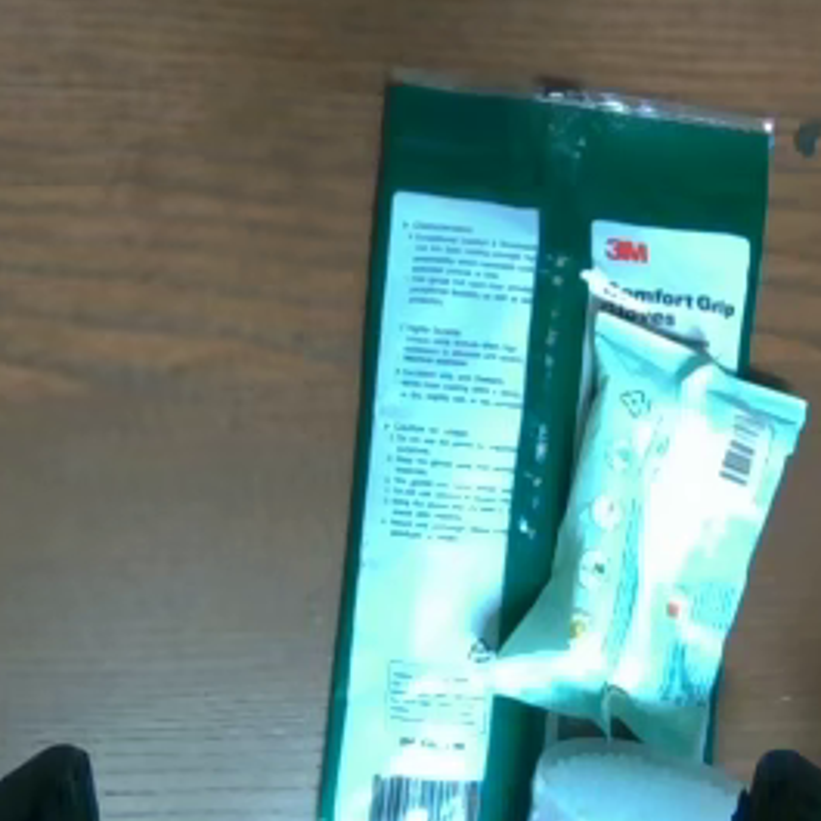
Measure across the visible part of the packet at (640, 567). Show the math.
True size: about 12.5 cm
Edge pixels: (595, 717), (705, 356)
Size in pixels = sqrt((705 - 595)^2 + (717 - 356)^2) = 377 px
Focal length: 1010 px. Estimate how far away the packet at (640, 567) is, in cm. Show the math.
Depth = focal length * true size / size in pixels = 1010 * 12.5 / 377 = 33.5 cm
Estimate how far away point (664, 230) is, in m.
0.356
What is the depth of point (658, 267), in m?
0.353
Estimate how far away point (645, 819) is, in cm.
29.2
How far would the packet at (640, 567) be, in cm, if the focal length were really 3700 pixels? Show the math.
Depth = focal length * true size / size in pixels = 3700 * 12.5 / 377 = 122.7 cm
